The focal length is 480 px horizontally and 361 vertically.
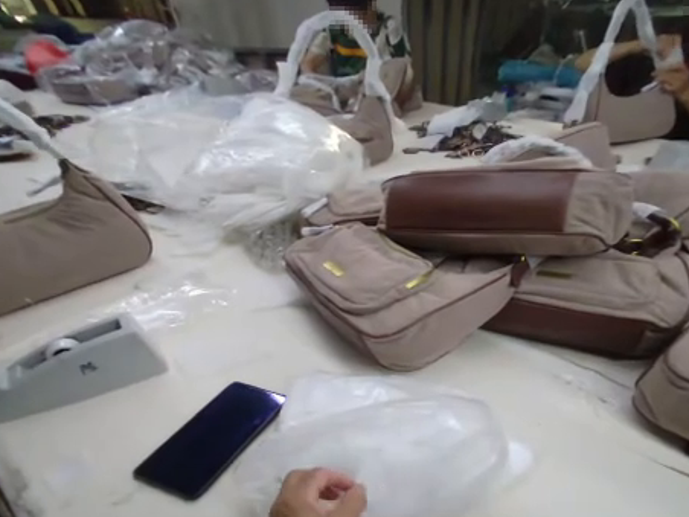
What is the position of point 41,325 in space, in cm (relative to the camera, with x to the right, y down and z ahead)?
(-47.8, 14.5, 78.2)

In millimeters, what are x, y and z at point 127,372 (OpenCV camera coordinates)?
(-279, 196, 613)

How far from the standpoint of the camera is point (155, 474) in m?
0.483

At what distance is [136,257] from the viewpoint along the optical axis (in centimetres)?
89.6

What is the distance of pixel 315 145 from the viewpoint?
0.897m

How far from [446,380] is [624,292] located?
25.6cm

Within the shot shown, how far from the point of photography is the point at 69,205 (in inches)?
32.39

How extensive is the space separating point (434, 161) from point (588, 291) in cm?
89.2

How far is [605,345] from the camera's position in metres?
0.565

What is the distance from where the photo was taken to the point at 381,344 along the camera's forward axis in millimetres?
518

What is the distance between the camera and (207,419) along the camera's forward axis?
0.551 metres

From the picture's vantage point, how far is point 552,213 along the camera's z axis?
54.3 centimetres

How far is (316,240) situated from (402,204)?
0.140 meters

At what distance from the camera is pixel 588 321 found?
1.822ft

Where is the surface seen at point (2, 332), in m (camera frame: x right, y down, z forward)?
(-0.533, 0.157, 0.775)

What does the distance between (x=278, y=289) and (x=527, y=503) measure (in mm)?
543
